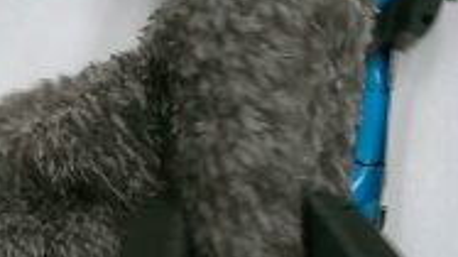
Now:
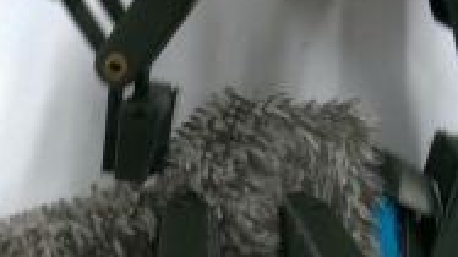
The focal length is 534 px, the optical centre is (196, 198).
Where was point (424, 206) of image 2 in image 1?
moved
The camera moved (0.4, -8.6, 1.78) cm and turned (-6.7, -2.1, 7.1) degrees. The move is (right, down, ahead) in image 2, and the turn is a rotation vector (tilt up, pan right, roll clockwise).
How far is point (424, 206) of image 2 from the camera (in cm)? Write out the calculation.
In image 1: it moved, so can't triangulate
Depth by eye ≈ 12.7 cm
